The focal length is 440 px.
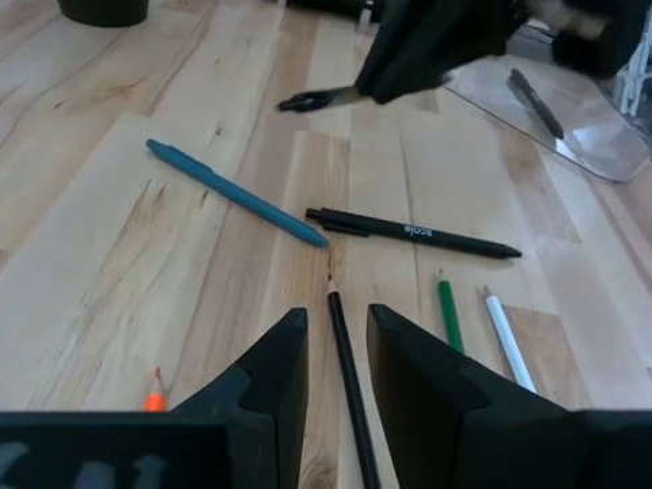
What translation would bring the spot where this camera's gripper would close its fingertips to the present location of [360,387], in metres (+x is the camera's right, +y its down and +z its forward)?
(0.014, 0.048, 0.100)

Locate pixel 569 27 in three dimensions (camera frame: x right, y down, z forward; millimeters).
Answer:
(120, -107, 225)

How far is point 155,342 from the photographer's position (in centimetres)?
20.1

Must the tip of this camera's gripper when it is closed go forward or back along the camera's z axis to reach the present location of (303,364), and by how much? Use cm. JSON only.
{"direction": "back", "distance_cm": 2.9}

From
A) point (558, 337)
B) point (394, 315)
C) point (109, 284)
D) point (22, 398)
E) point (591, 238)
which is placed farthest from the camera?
point (591, 238)

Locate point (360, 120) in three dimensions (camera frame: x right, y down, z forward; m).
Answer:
(0.030, -0.110, 0.392)

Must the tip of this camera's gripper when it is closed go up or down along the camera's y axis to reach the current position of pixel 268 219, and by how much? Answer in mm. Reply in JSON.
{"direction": "up", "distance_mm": 36}

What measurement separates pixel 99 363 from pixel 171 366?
1.23 inches

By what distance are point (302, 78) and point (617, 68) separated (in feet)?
0.889

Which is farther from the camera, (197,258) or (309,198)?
(309,198)

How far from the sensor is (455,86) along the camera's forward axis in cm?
48.1

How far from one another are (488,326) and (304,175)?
0.513ft

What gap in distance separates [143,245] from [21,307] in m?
0.067

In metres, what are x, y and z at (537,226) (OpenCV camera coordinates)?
(0.157, -0.014, 0.339)

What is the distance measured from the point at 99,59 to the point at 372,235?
0.288 metres

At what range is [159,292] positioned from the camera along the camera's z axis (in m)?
0.221

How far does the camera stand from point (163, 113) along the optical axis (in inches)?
13.09

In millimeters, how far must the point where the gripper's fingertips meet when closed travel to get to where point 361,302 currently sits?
140

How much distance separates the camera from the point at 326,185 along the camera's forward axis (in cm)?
31.4

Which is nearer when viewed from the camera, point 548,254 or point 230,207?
point 230,207

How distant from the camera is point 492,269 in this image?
29.2 centimetres

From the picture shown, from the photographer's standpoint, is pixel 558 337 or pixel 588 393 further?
pixel 558 337

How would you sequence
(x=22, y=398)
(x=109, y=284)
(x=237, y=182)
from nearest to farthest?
(x=22, y=398)
(x=109, y=284)
(x=237, y=182)

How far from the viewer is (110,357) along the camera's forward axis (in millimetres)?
191

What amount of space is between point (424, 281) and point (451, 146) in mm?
174

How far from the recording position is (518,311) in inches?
10.66

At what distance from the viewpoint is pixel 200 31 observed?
452 millimetres
